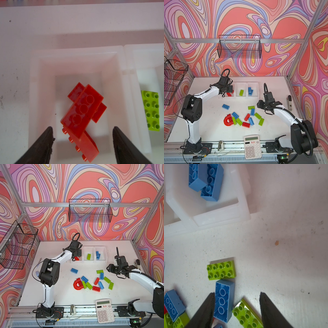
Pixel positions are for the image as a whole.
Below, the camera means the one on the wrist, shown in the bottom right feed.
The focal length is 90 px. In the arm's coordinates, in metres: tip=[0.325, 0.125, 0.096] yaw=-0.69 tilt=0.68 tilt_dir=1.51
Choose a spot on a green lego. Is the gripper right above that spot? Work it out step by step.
Green lego: at (246, 314)
Spot straight below the gripper: (254, 277)
Offset right in the image ≈ -0.015 m
Offset up in the image ≈ -0.060 m
Image right, in the arm's axes = (cos(yaw), sin(yaw)) = (cos(-0.69), sin(-0.69)) = (0.771, -0.637)
Image up, in the arm's axes = (-sin(yaw), cos(yaw)) = (0.637, 0.771)
Move = offset right · image right + offset up · image up = -0.015 · (0.771, -0.637) + (-0.060) · (0.637, 0.771) = (-0.050, -0.037) m
Goal = tip + move = (0.325, 0.125) + (-0.050, -0.037) = (0.275, 0.088) m
Distance to move = √((-0.050)² + (-0.037)²) = 0.062 m
Lined up (within 0.02 m)? 0.062 ≥ 0.02, so no
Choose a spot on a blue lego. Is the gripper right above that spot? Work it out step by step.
Blue lego: at (223, 300)
Spot straight below the gripper: (254, 277)
Offset right in the image ≈ -0.060 m
Offset up in the image ≈ -0.044 m
Image right, in the arm's axes = (cos(yaw), sin(yaw)) = (cos(-0.69), sin(-0.69)) = (0.771, -0.637)
Image up, in the arm's axes = (-sin(yaw), cos(yaw)) = (0.637, 0.771)
Move = offset right · image right + offset up · image up = -0.060 · (0.771, -0.637) + (-0.044) · (0.637, 0.771) = (-0.074, 0.004) m
Goal = tip + move = (0.325, 0.125) + (-0.074, 0.004) = (0.251, 0.129) m
Distance to move = √((-0.074)² + 0.004²) = 0.074 m
Lined up (within 0.02 m)? 0.074 ≥ 0.02, so no
